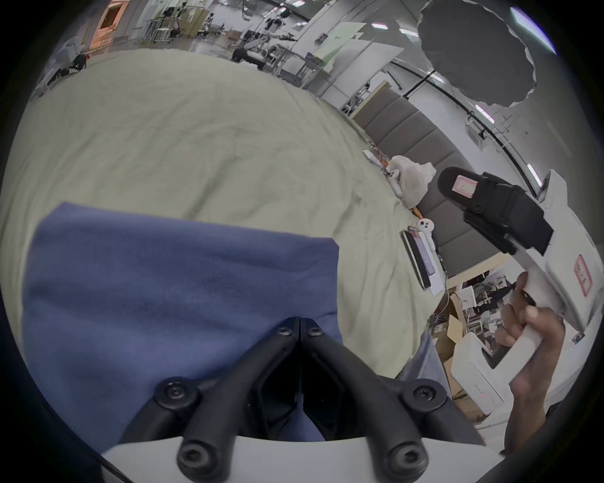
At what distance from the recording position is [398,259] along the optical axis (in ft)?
1.106

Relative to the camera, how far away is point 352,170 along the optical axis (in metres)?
0.414

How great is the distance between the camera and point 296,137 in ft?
1.076

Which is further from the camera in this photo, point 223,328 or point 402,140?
point 402,140

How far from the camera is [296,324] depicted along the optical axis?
97 mm

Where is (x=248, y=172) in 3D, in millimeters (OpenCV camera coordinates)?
(-65, -84, 199)

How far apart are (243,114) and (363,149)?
525 millimetres

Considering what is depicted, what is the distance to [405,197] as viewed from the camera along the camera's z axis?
60.6 centimetres

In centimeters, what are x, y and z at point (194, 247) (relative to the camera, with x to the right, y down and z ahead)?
(-7.2, 0.4, 10.5)

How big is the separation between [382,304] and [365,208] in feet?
0.655

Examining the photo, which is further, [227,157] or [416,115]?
[416,115]

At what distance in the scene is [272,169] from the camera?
229mm

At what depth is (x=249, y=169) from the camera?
0.203m

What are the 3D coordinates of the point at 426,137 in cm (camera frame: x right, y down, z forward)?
(61.6, -52.0, 64.4)

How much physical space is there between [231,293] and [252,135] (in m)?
0.245

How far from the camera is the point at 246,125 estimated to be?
0.819ft

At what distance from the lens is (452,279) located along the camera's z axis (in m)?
0.600

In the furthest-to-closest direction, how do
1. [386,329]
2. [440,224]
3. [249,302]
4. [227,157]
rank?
1. [440,224]
2. [386,329]
3. [227,157]
4. [249,302]

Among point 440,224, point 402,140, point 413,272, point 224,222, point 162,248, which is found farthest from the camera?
point 402,140

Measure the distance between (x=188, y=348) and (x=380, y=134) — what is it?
1146 mm

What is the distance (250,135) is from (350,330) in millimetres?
304

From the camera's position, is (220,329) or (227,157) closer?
(220,329)

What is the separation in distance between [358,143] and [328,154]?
36.1 cm
